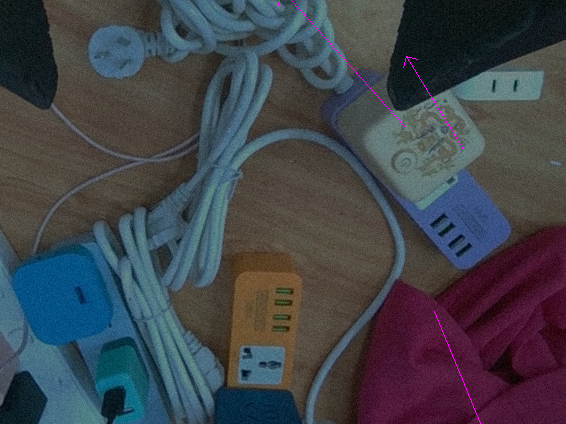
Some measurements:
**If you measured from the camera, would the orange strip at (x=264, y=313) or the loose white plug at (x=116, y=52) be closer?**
The loose white plug

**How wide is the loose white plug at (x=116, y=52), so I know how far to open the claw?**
Approximately 0.041 m

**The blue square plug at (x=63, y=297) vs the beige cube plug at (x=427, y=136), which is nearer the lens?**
The beige cube plug

